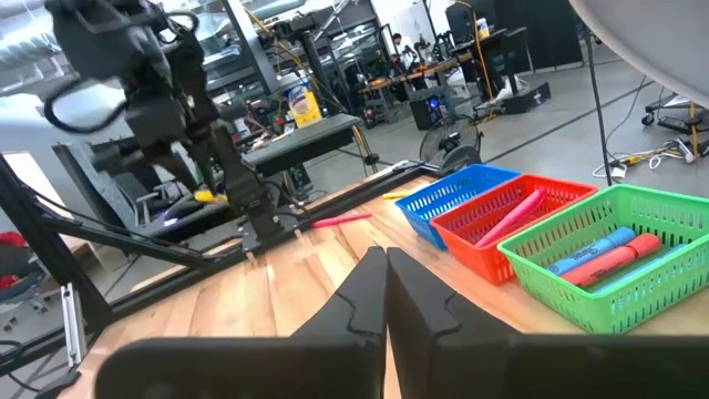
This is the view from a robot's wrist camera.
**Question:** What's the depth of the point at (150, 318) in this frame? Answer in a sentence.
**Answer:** The point at (150, 318) sits about 65.3 cm away.

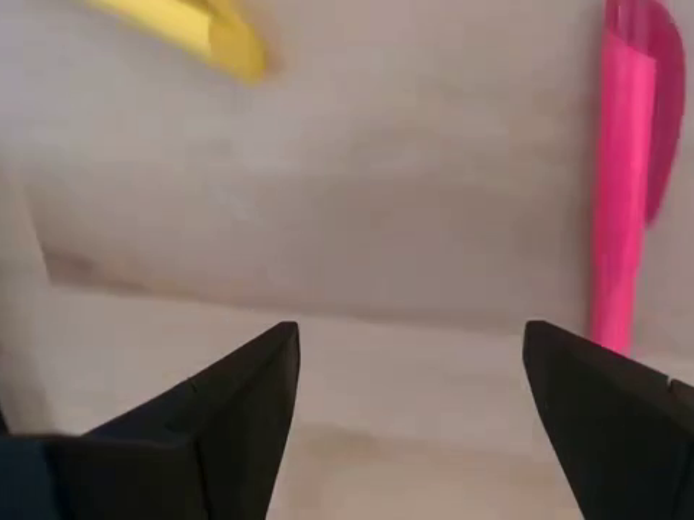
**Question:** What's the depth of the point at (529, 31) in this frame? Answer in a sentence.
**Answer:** The point at (529, 31) sits about 11.4 cm away.

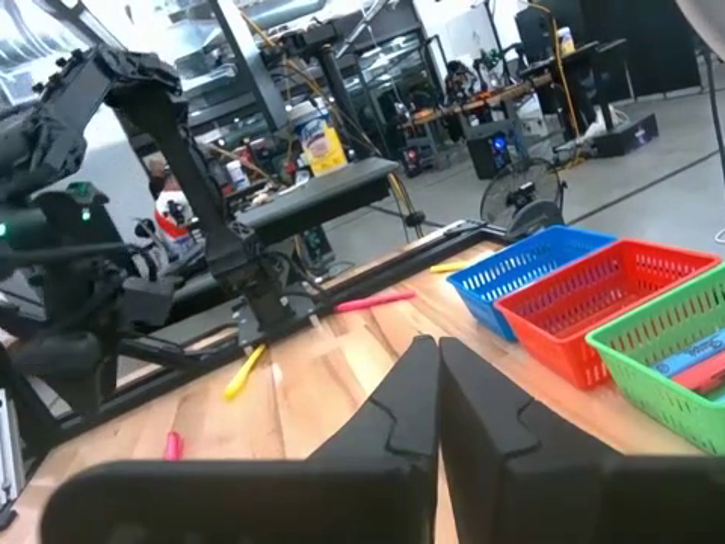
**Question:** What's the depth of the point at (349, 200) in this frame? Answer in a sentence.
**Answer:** The point at (349, 200) sits about 105.5 cm away.

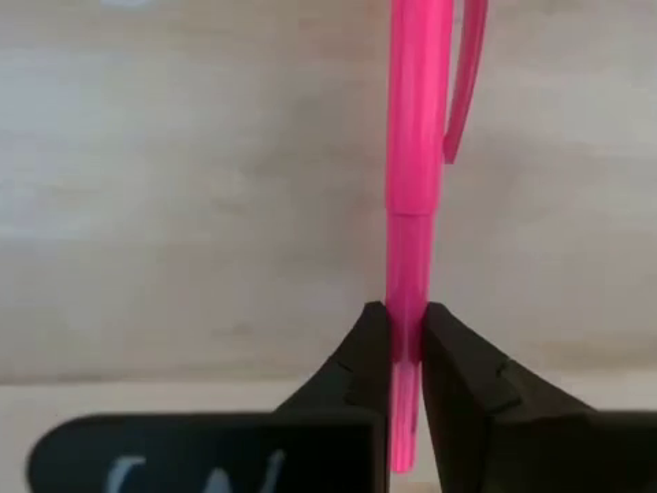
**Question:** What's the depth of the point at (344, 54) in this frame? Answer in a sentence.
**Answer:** The point at (344, 54) sits about 11.4 cm away.

